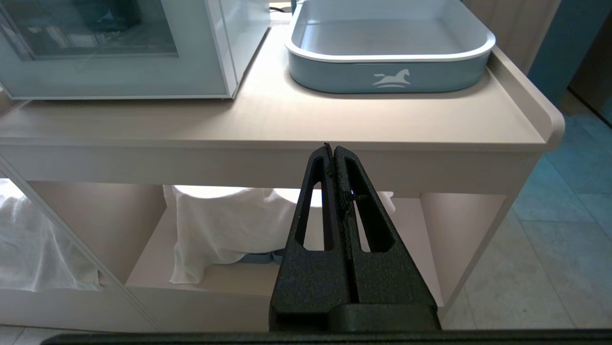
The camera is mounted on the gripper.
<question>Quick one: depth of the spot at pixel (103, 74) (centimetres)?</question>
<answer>47.3 cm from the camera.</answer>
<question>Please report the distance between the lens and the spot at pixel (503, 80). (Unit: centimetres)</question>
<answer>I'd say 49.3 cm.</answer>
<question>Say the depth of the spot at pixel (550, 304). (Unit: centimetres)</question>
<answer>About 116.2 cm from the camera.</answer>
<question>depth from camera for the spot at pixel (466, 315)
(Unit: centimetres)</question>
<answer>I'd estimate 114.3 cm.</answer>
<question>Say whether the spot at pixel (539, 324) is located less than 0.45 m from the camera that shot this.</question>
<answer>No</answer>
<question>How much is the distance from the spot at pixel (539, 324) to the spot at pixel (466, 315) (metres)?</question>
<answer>Best guess: 0.251 m.</answer>
